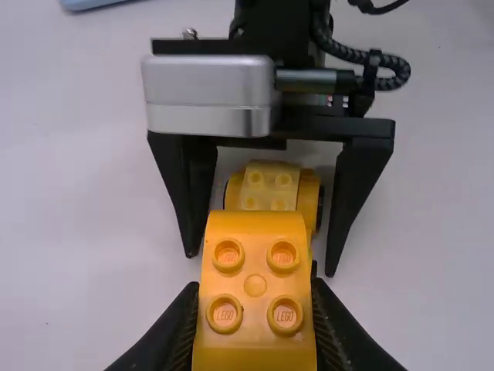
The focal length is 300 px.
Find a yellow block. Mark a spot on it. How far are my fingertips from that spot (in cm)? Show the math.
Where the fingertips would meet: at (255, 297), depth: about 9.5 cm
Yellow block: at (255, 317), depth: about 8.2 cm
Forward = object depth - fingertip depth = 8.2 - 9.5 = -1.3 cm
Right of the fingertips: about 0.0 cm
Down from the fingertips: about 0.1 cm
Distance = sqrt(forward^2 + right^2 + down^2) = sqrt((-1.3)^2 + 0.0^2 + 0.1^2) = 1.3 cm
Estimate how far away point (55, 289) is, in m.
0.20
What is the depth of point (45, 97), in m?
0.31
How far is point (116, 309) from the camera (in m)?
0.19
